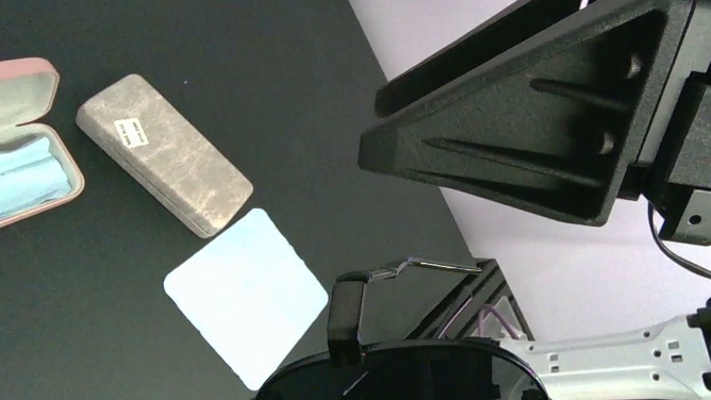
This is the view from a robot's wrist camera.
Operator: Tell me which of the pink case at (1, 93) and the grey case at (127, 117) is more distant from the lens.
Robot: The grey case
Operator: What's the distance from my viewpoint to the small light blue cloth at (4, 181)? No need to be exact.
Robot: Around 35 cm
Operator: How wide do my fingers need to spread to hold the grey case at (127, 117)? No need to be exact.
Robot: Around 7 cm
